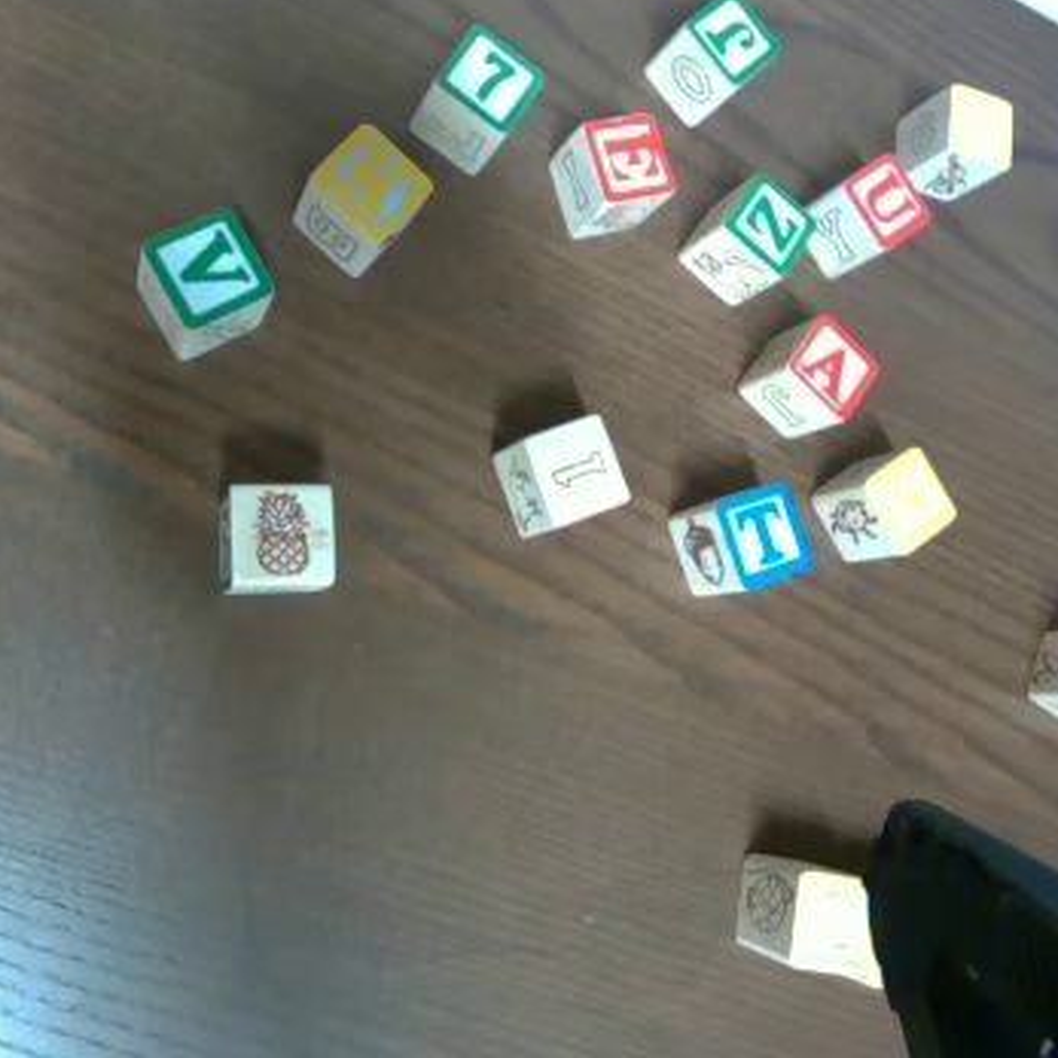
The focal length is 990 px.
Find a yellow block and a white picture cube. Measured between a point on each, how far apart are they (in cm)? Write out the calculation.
Yellow block: at (367, 178), depth ≈ 31.1 cm
White picture cube: at (556, 468), depth ≈ 31.4 cm
Difference across the image ≈ 10.9 cm
Depth difference = 31.4 - 31.1 = 0.3 cm
Distance = √(difference across the image² + depth difference²) = √(10.9² + 0.3²) = 10.9 cm
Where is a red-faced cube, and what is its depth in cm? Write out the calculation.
Location: (611, 172)
Opposite edges: (556, 191), (666, 157)
Size in the image = √((666 - 556)² + (191 - 157)²) = 115 px
Actual size ≈ 4.0 cm
Distance from the camera = focal length · actual size / size in the image = 990 · 4.0 / 115 = 34.4 cm
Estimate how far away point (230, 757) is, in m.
0.304
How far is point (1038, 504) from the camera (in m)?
0.406
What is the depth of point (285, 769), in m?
0.307
